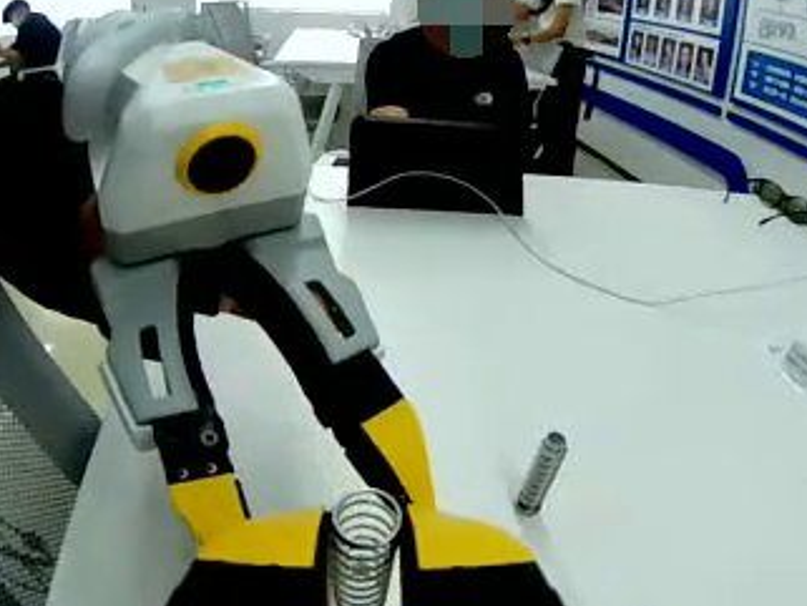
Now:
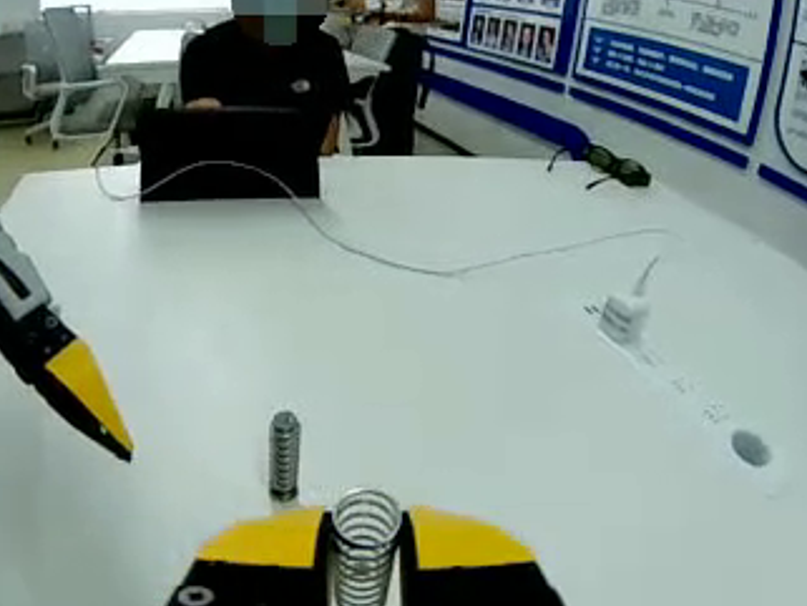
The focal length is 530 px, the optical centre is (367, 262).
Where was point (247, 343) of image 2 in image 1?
[479, 361]
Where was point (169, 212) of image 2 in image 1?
[378, 218]
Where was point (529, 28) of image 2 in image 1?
[687, 48]
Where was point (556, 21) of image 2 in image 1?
[714, 42]
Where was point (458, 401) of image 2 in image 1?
[673, 431]
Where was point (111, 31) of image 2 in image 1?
[270, 28]
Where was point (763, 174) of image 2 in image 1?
out of view
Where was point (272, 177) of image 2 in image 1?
[479, 192]
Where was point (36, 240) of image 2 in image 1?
hidden
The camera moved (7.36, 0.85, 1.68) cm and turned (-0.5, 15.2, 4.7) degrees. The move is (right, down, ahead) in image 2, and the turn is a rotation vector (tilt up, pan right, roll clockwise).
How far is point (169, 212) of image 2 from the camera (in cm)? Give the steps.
Same point in image 1: (378, 218)
Lens distortion: too large to triangulate
Estimated depth ≈ 58.1 cm
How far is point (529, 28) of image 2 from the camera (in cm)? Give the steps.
Same point in image 1: (687, 48)
Lens distortion: too large to triangulate
Estimated depth ≈ 291.1 cm
